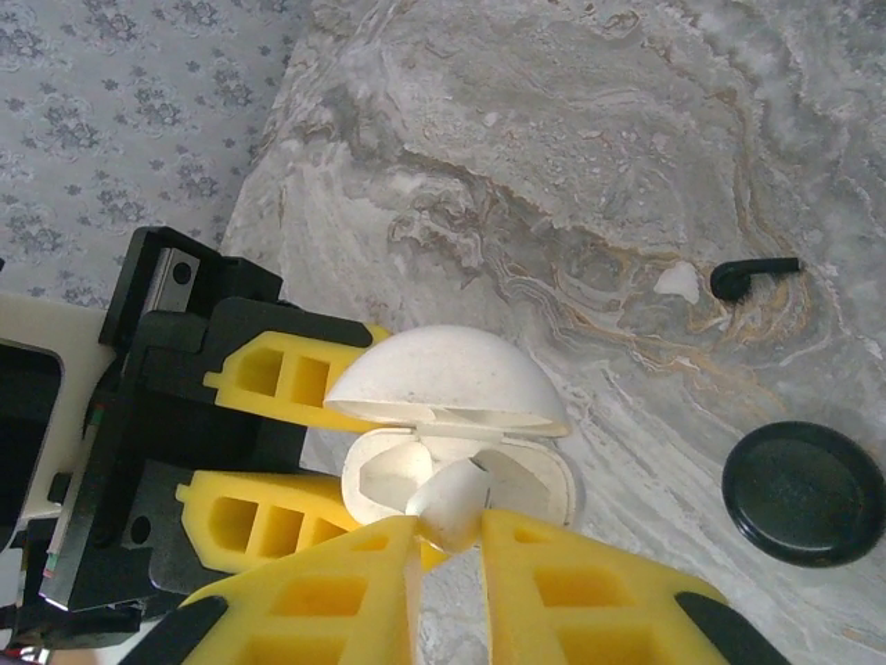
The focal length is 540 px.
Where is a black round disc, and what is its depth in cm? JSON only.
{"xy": [805, 492], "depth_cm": 18.2}
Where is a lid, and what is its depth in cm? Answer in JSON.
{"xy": [460, 377], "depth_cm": 9.4}
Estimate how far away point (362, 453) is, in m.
0.110
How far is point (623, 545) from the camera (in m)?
0.238
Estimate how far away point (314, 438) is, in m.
0.414
